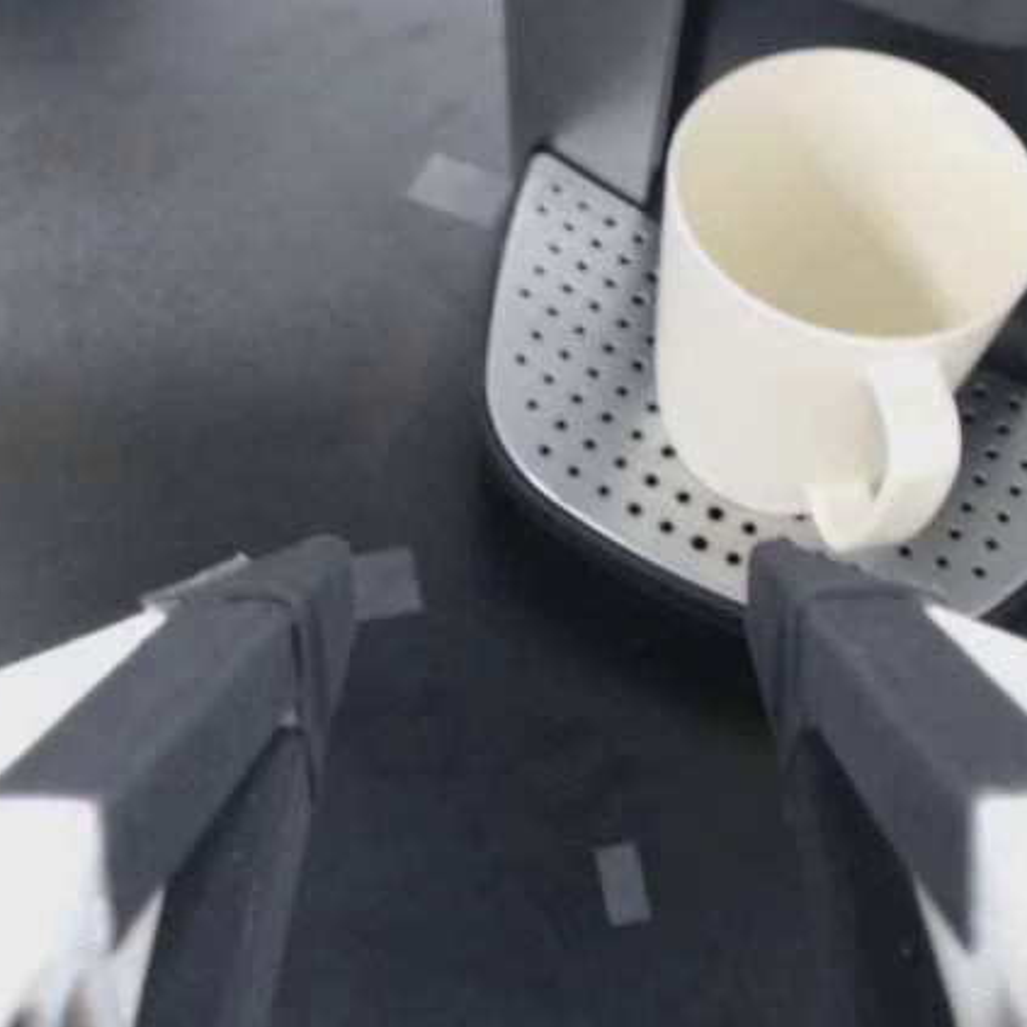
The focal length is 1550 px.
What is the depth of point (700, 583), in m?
0.37
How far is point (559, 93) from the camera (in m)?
0.41
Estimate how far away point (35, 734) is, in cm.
7.9
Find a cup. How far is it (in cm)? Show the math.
Position in the image: (848, 280)
Edge pixels: (735, 502), (911, 63)
Size in the image = √((911 - 735)² + (502 - 63)²) = 473 px
True size ≈ 10.8 cm
Distance = focal length · true size / size in the image = 1550 · 10.8 / 473 = 35.4 cm
